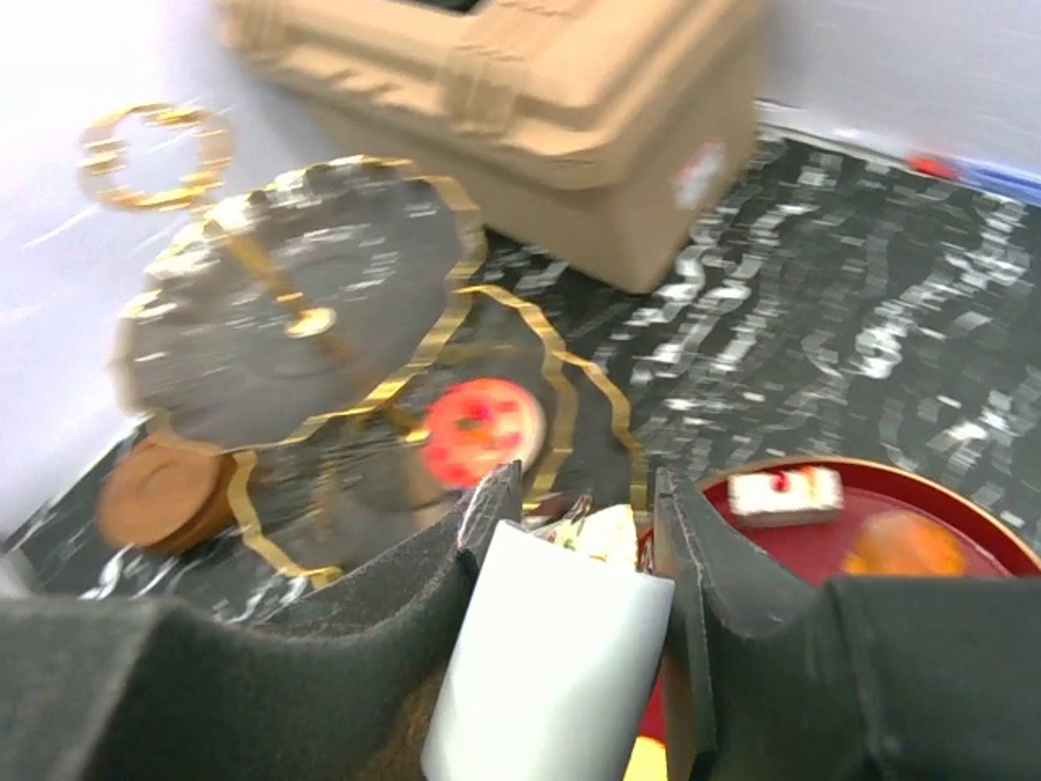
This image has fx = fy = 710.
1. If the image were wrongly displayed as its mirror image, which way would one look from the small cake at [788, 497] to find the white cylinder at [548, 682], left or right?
right
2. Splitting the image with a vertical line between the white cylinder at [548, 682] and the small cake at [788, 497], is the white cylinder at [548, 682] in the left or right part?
left
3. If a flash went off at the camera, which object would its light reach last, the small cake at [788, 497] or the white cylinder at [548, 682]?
the small cake
